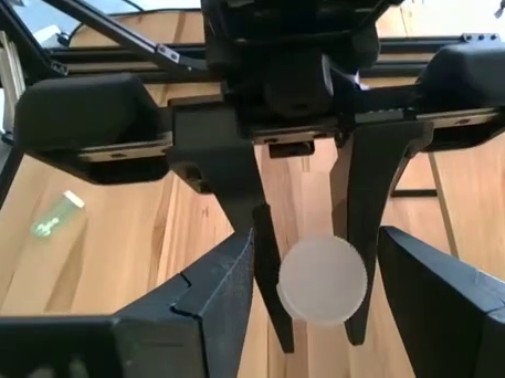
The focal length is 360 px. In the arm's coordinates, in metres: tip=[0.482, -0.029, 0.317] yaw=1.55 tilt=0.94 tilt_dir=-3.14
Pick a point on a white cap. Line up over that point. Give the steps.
White cap: pixel (319, 279)
Where the gripper would land: (322, 239)
Gap right in the picture ~ -0.001 m
Gap up in the picture ~ -0.011 m
Picture right, in the arm's axes = (cos(yaw), sin(yaw)) = (cos(1.55), sin(1.55)) = (0.021, 1.000)
Picture up, in the arm's axes = (-sin(yaw), cos(yaw)) = (-1.000, 0.021)
Move = gap right * picture right + gap up * picture up = -0.001 * (0.021, 1.000) + (-0.011) * (-1.000, 0.021) = (0.011, -0.001) m
Goal = tip + move = (0.482, -0.029) + (0.011, -0.001) = (0.493, -0.030) m
Distance to move = sqrt(0.011**2 + (-0.001)**2) = 0.011 m
Lined up before moving (within 0.02 m)? 0.011 < 0.02, so yes
